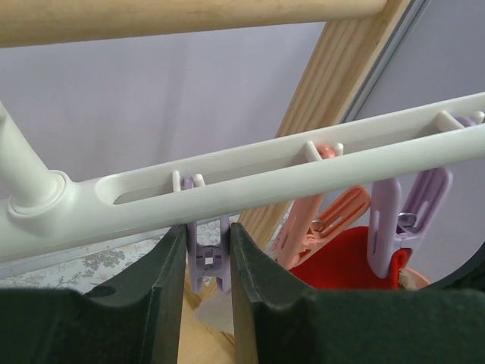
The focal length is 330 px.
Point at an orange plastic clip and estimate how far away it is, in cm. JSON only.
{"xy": [309, 230], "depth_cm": 16.2}
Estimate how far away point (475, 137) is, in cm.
11.8
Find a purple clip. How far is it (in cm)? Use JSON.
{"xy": [398, 227], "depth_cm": 15.8}
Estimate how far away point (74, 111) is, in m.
0.457
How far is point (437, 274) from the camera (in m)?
0.715
